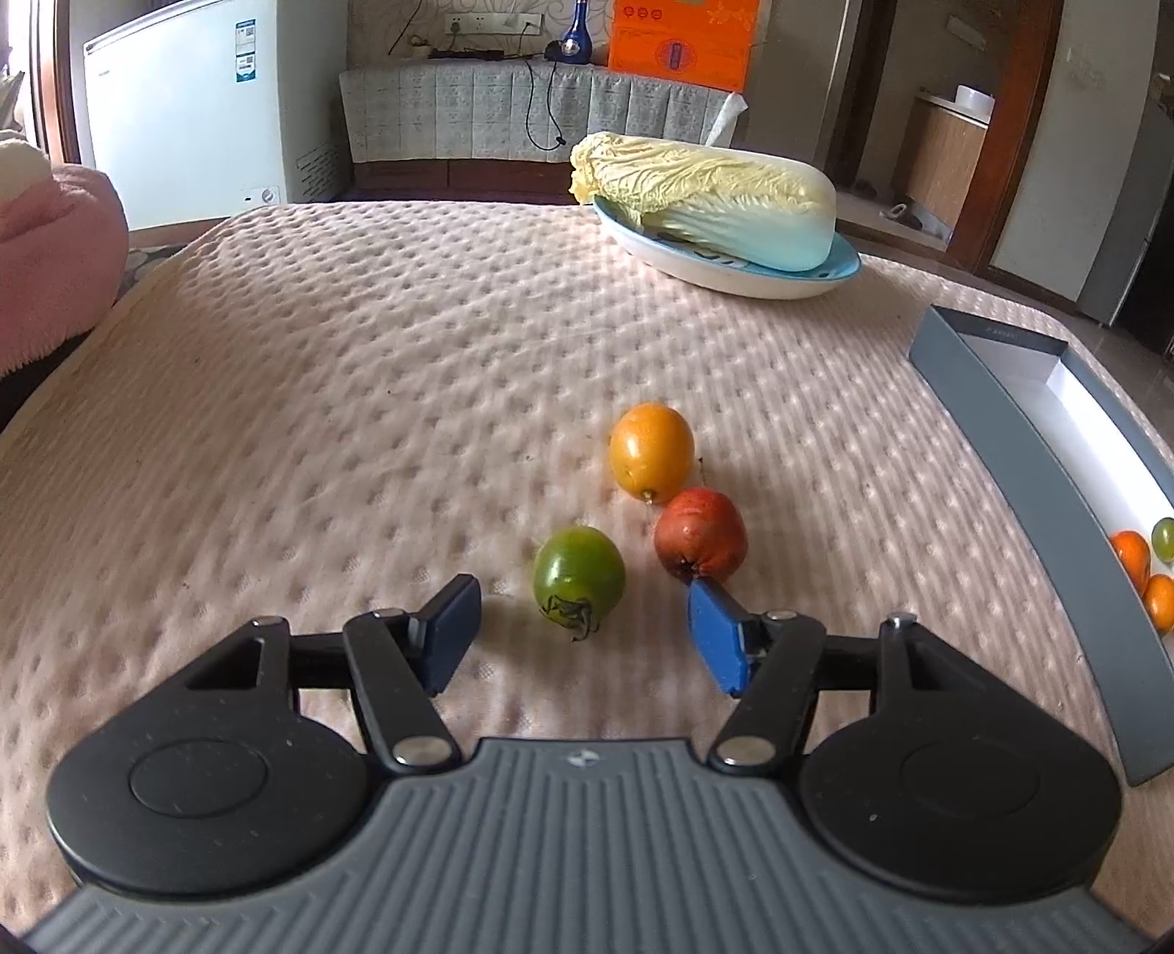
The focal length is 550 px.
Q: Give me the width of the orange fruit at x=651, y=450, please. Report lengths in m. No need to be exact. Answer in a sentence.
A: The breadth of the orange fruit at x=651, y=450 is about 0.03 m.
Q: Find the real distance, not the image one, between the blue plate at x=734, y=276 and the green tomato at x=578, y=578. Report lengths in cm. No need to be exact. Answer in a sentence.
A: The estimated distance from the green tomato at x=578, y=578 to the blue plate at x=734, y=276 is 22 cm.
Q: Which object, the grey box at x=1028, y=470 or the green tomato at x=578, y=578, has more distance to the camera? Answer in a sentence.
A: Depth comparison of the grey box at x=1028, y=470 and the green tomato at x=578, y=578: the farther is the grey box.
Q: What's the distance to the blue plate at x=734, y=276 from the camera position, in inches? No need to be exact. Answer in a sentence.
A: The distance from the camera to the blue plate at x=734, y=276 is 12 in.
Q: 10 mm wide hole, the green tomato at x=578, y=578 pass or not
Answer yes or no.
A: No
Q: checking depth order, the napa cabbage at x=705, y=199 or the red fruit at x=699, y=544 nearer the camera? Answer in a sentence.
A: Between the napa cabbage at x=705, y=199 and the red fruit at x=699, y=544, the lens is nearest to the red fruit.
